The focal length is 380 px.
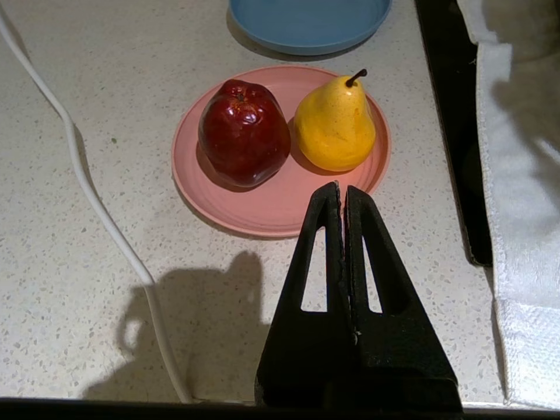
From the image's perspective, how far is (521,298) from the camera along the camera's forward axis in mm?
267

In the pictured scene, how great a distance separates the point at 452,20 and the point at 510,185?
24.0 cm

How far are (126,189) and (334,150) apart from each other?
0.193 m

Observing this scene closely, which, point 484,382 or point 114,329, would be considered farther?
point 114,329

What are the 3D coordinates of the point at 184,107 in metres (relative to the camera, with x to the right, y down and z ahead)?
(-0.099, -0.107, 0.403)

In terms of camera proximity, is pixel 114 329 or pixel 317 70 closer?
pixel 114 329

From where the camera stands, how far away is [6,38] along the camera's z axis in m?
0.488

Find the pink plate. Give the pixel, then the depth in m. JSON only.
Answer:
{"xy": [253, 215], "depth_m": 0.328}

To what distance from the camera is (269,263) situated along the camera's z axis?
12.14 inches

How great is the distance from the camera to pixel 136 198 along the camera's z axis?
0.351 meters

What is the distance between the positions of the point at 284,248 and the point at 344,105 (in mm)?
125

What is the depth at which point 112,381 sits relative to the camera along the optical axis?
272 mm

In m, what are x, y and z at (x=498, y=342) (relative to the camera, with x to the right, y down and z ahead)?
(0.156, 0.094, 0.259)

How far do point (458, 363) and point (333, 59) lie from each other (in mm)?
328

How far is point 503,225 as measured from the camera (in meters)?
0.289

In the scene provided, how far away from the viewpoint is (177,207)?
1.123 feet

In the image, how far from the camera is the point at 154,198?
0.349 metres

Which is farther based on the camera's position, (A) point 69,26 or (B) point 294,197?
(A) point 69,26
